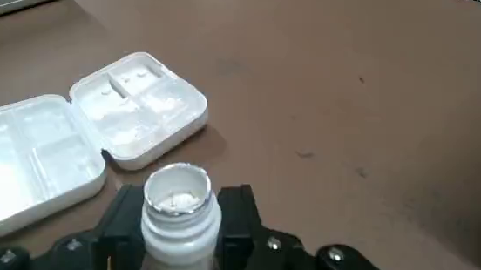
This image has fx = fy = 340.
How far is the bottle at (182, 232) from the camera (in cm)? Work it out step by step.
Physical size ~ 2.6 cm
Endpoints: (142, 232), (218, 232)
Size in pixels = 218 - 142 = 76 px
Depth = focal length * physical size / size in pixels = 340 * 2.6 / 76 = 11.6 cm
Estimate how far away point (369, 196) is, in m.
0.193
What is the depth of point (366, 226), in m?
0.179
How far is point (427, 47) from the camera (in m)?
0.316
